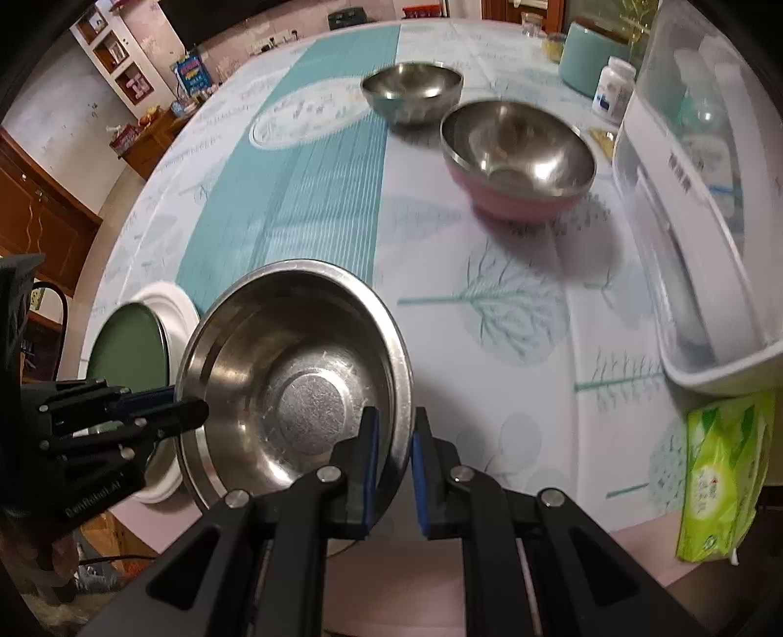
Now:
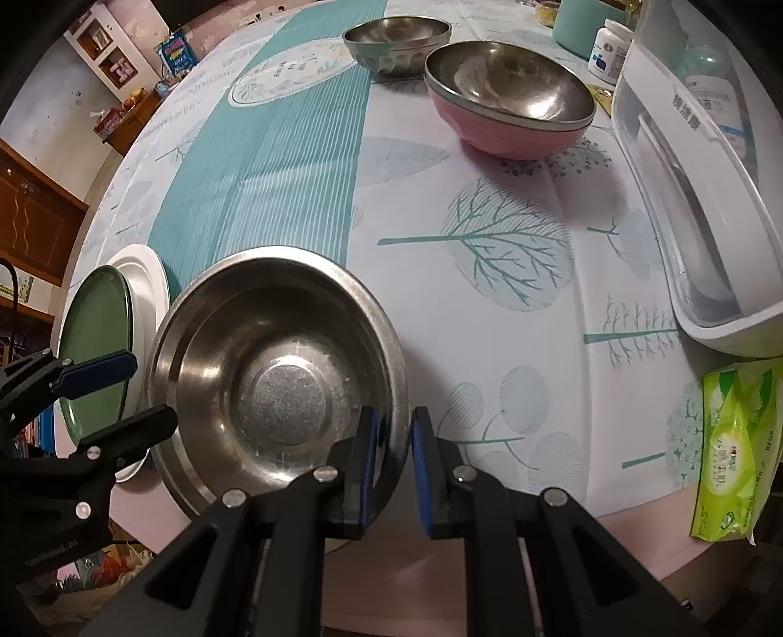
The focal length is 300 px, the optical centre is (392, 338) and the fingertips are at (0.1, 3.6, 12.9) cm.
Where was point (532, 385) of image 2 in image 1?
[527, 428]
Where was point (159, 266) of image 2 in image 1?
[190, 306]
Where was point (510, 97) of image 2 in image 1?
[518, 157]
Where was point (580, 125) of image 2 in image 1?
[581, 190]
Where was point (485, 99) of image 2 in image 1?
[495, 160]
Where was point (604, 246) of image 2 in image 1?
[598, 300]
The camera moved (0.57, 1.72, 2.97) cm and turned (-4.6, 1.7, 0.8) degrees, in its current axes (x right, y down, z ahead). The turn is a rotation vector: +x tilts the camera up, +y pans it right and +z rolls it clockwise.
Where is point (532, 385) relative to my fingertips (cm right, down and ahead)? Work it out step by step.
Same point in image 1: (527, 428)
Lens distortion: too large to triangulate
Depth by eye: about 15.1 cm
Right of the camera: about 7.7 cm
Down from the camera: about 2.6 cm
From the fingertips = (right, down, depth) - fingertips = (7.7, 2.6, 15.1) - (0.1, 3.6, 12.9) = (7.6, -1.0, 2.2) cm
Between the fingers? no
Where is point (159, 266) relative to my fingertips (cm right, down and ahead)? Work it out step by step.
Same point in image 1: (190, 306)
Lens distortion: too large to triangulate
Depth by eye: about 18.5 cm
Right of the camera: about -19.1 cm
Down from the camera: about -5.9 cm
From the fingertips = (right, down, depth) - fingertips = (-19.1, -5.9, 18.5) - (0.1, 3.6, 12.9) = (-19.2, -9.5, 5.6) cm
Between the fingers? no
